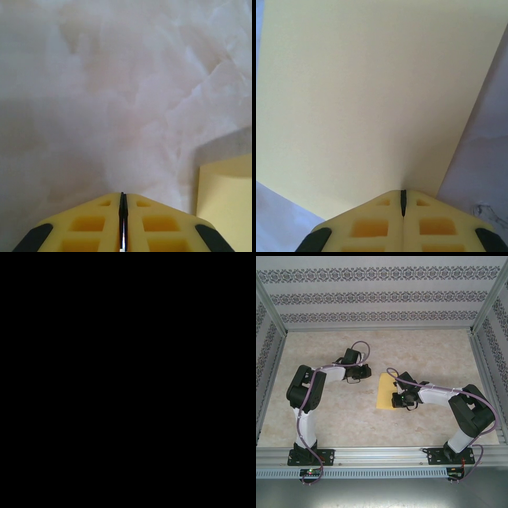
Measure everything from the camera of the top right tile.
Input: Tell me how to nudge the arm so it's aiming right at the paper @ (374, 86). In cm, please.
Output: left 1.2, up 4.4
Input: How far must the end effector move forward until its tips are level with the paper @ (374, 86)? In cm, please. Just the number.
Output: 1.7
